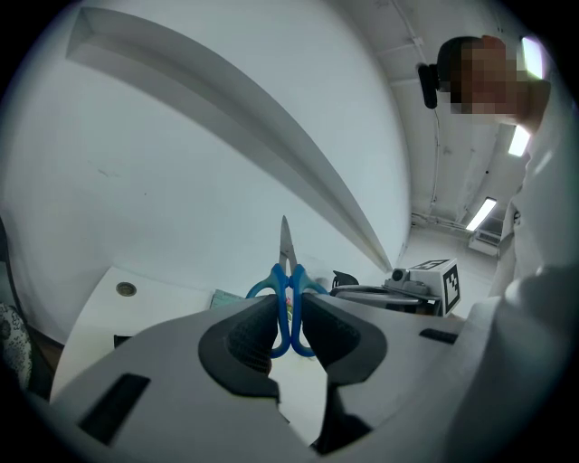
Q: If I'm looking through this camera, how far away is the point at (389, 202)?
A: 47.5 inches
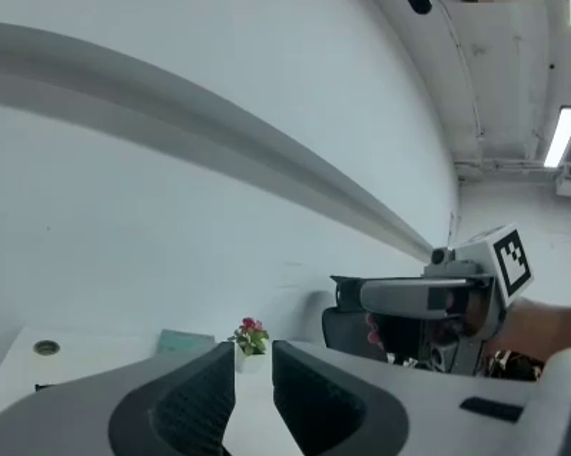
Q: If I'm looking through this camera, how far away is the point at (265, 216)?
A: 31.8 inches
